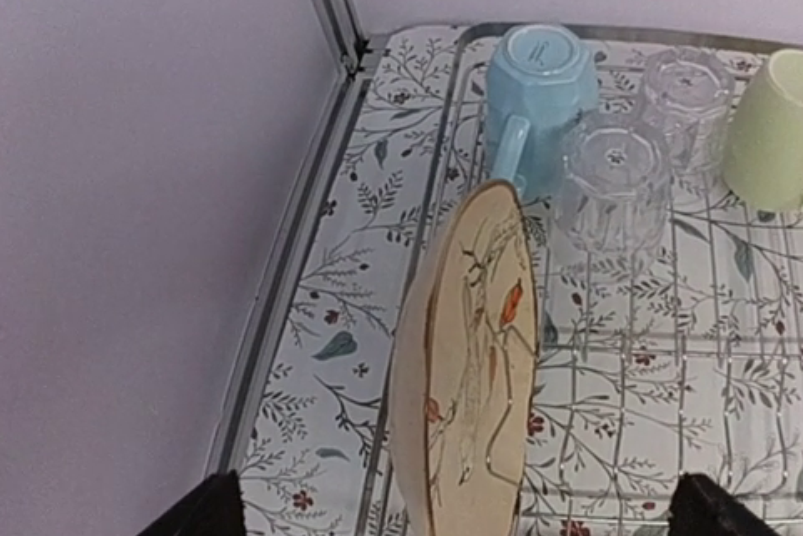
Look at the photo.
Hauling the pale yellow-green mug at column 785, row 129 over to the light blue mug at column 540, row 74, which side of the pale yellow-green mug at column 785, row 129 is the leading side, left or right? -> left
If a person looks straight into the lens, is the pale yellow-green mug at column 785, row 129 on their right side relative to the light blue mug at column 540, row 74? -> no
